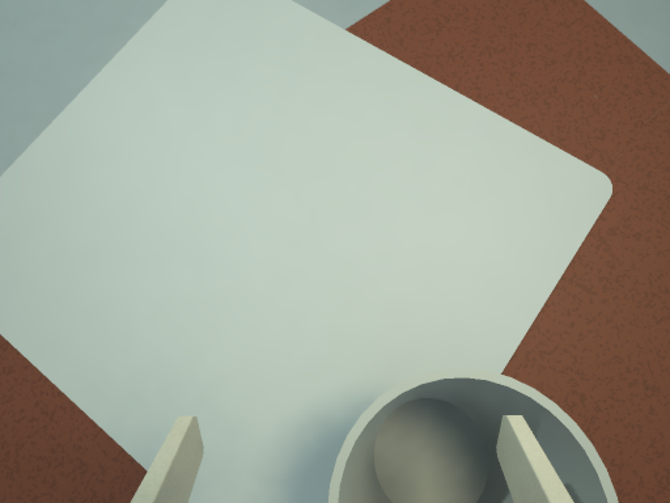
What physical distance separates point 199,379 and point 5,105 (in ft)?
4.285

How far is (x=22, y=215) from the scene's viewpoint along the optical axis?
243 mm

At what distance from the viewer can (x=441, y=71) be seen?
0.250 meters

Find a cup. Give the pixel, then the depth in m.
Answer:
[458, 443], 0.193 m

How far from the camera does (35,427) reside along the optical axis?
0.698 feet

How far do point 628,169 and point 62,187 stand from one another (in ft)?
1.071

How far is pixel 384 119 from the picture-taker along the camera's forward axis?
0.243 m

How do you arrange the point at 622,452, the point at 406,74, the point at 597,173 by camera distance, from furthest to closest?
the point at 406,74 → the point at 597,173 → the point at 622,452

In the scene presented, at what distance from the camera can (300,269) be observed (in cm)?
22.4

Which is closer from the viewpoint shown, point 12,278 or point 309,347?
point 309,347

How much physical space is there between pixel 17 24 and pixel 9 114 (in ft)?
0.981

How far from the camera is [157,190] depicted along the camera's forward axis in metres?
0.241

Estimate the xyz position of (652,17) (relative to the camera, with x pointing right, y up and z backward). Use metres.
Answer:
(0.811, 0.597, -1.048)

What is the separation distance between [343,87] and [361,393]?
177 millimetres

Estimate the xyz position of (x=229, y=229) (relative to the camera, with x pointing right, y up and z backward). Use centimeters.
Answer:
(-6.0, 1.2, -23.2)

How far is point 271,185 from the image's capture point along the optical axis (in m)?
0.237

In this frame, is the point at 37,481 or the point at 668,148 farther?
the point at 668,148

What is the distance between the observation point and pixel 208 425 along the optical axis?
206mm
